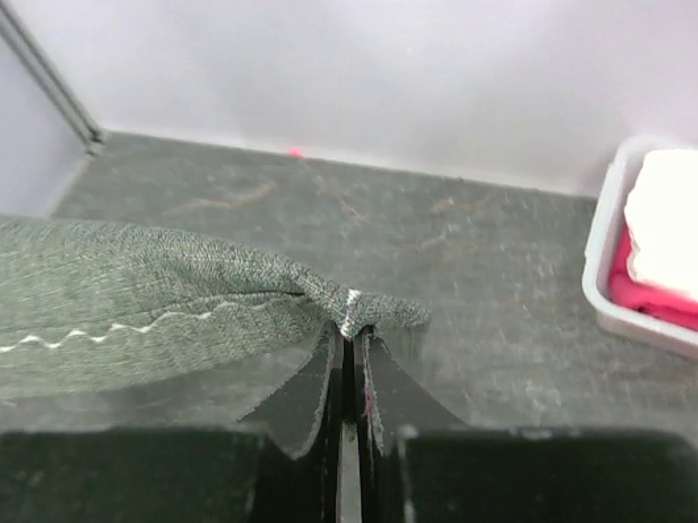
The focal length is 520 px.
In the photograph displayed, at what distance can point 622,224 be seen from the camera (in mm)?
606

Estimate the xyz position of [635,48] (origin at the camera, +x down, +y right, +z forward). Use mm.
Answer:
(-227, 305, 539)

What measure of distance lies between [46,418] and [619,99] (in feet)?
2.61

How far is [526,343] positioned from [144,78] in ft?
2.25

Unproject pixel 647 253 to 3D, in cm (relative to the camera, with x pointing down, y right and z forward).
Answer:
(-0.9, 32.5, 55.1)

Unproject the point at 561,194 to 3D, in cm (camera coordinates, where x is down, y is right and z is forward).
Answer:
(-9.5, 30.2, 72.4)

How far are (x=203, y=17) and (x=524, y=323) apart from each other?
0.57 metres

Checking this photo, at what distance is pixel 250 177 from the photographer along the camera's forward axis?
2.688 ft

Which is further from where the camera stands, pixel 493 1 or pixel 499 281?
pixel 499 281

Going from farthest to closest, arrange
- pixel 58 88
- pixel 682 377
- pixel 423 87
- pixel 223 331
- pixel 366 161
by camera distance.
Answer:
1. pixel 58 88
2. pixel 366 161
3. pixel 423 87
4. pixel 682 377
5. pixel 223 331

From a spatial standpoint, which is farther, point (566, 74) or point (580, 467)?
point (566, 74)

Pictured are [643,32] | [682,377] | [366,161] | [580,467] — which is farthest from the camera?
[366,161]

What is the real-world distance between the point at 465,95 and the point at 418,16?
4.71 inches

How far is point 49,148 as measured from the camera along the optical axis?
0.90 metres

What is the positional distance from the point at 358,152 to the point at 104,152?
1.485 feet

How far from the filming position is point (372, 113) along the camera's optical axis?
73.0 centimetres

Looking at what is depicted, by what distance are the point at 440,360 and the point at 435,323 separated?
49 mm

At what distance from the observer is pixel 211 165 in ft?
2.77

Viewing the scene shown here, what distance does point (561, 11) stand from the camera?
532 mm

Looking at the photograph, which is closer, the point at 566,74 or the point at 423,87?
the point at 566,74

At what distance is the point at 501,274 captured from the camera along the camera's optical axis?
667 mm

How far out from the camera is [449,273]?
678mm

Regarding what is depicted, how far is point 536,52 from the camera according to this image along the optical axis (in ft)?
1.89
